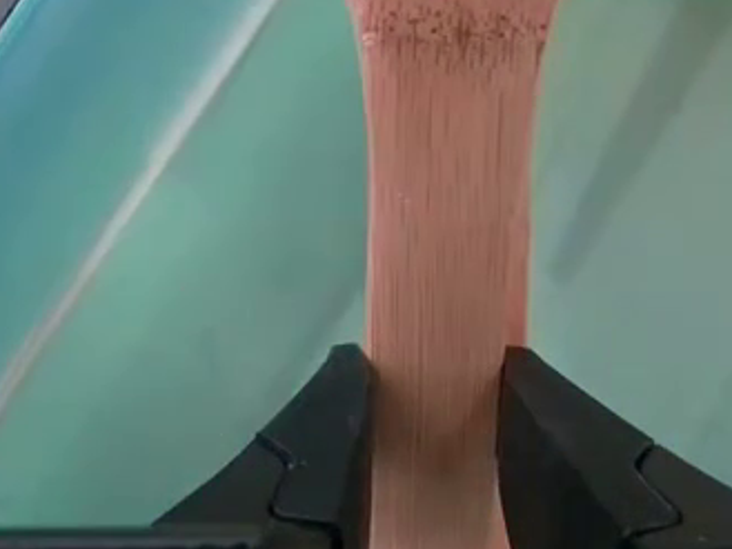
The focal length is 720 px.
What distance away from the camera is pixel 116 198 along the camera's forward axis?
18.3cm

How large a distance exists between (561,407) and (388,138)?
39 mm

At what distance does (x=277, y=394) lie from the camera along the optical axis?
177mm

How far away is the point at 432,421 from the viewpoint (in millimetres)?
93

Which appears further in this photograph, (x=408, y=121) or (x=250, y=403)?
(x=250, y=403)

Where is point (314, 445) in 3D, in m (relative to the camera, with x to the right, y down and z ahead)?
(-0.005, 0.018, 0.075)

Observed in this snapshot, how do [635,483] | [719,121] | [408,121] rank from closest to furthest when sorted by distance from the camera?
[635,483], [408,121], [719,121]

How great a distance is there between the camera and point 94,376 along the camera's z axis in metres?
0.181

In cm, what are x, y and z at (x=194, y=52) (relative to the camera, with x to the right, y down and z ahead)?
(-4.4, -5.7, 18.3)

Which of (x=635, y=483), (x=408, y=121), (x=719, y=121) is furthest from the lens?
(x=719, y=121)

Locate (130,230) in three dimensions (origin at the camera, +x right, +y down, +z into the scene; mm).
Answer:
(-60, -11, 183)

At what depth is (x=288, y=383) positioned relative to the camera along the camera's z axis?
0.177 m

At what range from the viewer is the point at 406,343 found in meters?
0.094

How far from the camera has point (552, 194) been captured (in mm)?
176

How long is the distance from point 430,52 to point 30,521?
15.8 cm

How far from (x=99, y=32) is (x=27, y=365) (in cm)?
8.6

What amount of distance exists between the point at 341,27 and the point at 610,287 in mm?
93

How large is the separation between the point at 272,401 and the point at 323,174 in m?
0.058

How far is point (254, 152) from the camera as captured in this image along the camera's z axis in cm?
18.2

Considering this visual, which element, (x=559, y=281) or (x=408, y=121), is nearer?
(x=408, y=121)

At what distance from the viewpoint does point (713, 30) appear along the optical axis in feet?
0.573

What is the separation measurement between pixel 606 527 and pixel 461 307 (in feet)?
0.113

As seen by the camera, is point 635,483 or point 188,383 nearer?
point 635,483
